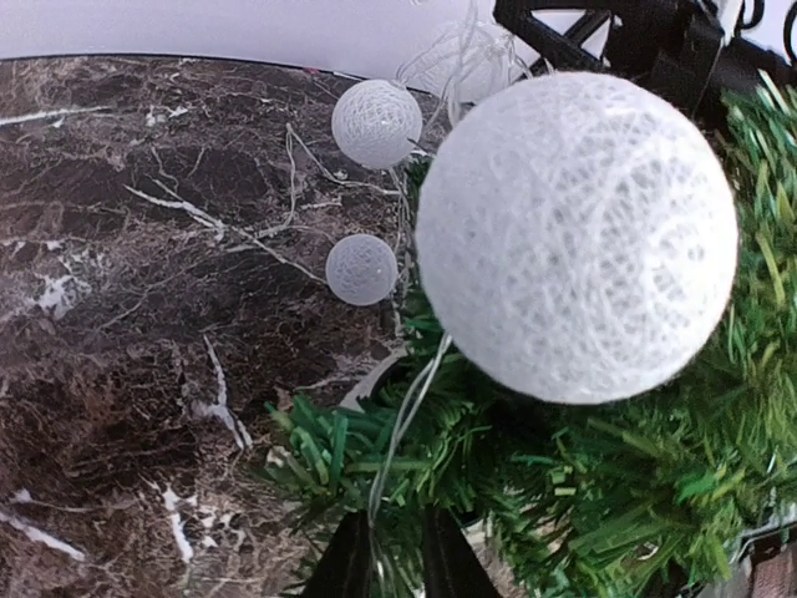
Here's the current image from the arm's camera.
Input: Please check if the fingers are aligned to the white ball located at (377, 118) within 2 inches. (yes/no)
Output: no
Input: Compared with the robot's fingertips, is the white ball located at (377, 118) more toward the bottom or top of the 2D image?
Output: top
